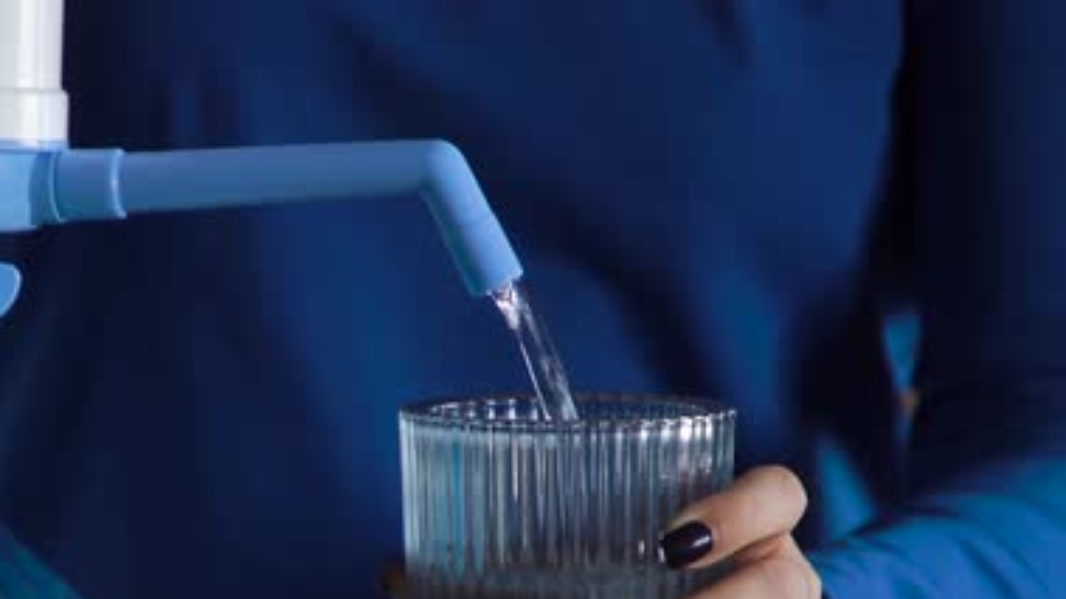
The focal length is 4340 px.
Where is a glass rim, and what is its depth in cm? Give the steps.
Pixel: (583, 400)
Endpoints: (400, 414), (735, 411)
Span in the image = √((735 − 400)² + (414 − 411)²) = 335 px
Physical span ≈ 8.6 cm
Distance = focal length × physical span ÷ span in the image = 4340 × 8.6 ÷ 335 = 111.4 cm
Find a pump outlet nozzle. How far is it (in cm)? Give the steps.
Pixel: (293, 187)
Endpoints: (57, 164), (496, 220)
Span in the image = √((496 − 57)² + (220 − 164)²) = 443 px
Physical span ≈ 10.2 cm
Distance = focal length × physical span ÷ span in the image = 4340 × 10.2 ÷ 443 = 99.9 cm
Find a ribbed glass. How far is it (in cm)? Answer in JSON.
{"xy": [547, 563], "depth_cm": 109.6}
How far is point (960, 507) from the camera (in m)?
1.25
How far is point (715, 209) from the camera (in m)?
1.31
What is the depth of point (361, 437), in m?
1.31
